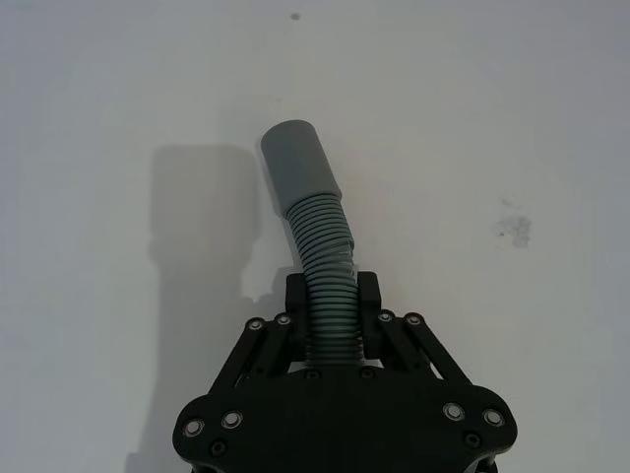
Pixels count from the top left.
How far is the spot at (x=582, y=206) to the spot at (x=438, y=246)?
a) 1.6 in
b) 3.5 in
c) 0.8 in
b
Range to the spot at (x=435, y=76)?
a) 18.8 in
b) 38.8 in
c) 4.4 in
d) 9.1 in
d
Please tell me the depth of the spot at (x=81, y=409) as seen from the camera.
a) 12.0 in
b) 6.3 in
b
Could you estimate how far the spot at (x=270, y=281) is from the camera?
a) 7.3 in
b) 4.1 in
a
